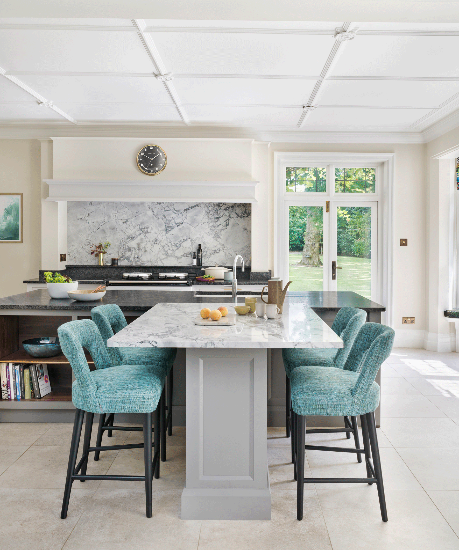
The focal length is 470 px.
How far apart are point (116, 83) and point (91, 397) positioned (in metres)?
3.00

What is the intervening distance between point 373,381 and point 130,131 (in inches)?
178

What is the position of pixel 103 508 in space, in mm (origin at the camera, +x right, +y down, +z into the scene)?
(-604, 1117, 2222)

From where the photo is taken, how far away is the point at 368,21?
8.17 ft

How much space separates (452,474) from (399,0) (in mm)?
2483

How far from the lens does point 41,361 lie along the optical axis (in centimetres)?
332

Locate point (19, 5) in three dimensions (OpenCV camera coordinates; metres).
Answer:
(-1.06, -1.35, 2.37)

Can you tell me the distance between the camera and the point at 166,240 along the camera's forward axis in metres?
6.17

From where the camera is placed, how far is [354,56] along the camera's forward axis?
352 cm

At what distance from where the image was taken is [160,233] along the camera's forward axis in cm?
617

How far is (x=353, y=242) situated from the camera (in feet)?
20.3

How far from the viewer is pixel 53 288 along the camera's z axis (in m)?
3.54

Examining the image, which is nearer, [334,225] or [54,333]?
[54,333]

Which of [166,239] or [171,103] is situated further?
[166,239]

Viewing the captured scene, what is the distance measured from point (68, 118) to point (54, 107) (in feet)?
1.41

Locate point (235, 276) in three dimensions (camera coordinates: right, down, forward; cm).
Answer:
(4, 1, 338)

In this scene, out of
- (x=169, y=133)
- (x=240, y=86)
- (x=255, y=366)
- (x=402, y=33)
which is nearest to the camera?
(x=255, y=366)

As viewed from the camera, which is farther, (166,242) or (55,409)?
(166,242)

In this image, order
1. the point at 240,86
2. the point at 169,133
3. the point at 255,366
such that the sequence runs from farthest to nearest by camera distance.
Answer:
the point at 169,133, the point at 240,86, the point at 255,366

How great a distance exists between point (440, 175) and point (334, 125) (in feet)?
4.73

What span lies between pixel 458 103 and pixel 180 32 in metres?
3.00

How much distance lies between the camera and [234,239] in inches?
243

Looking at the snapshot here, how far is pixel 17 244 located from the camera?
585 centimetres
